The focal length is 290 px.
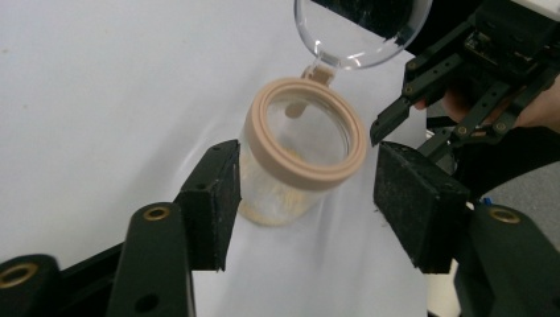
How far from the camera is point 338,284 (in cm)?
23.8

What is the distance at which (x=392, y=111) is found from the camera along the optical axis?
9.19 inches

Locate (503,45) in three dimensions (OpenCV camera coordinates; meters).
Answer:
(0.154, -0.078, 0.196)

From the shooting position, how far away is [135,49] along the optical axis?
11.15 inches

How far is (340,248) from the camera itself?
0.834 feet

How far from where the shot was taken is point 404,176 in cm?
8.5

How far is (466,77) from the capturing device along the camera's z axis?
0.722 feet

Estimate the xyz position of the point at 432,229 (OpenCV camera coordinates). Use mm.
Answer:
(39, 18, 73)

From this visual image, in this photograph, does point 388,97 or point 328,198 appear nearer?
point 328,198

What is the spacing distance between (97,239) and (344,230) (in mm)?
197

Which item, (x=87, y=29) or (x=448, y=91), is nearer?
(x=448, y=91)

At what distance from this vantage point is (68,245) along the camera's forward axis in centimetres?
18.9

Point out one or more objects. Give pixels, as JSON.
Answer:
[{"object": "jar", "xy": [300, 152]}]

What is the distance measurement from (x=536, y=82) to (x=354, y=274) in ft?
0.639

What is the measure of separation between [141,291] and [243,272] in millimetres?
181

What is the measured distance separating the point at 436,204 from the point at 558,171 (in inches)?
93.40

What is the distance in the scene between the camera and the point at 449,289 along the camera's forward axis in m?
0.272

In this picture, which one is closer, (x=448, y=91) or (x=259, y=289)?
(x=259, y=289)
